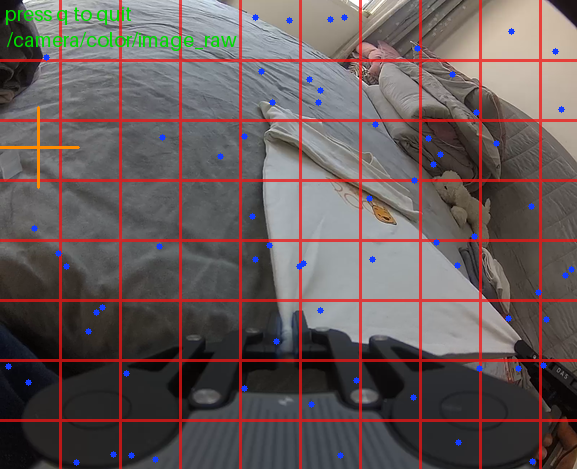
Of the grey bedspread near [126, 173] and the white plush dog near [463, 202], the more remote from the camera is the white plush dog.
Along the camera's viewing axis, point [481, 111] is 73.9 cm out.
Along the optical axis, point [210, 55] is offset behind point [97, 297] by 31.3 cm.
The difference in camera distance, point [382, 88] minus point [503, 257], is 23.6 cm.
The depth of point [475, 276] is 60.0 cm.
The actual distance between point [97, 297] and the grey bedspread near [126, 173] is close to 12.6 cm.
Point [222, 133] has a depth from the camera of 32.7 cm.
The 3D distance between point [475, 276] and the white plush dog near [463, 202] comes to 33.5 cm.
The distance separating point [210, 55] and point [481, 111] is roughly 98.8 cm.
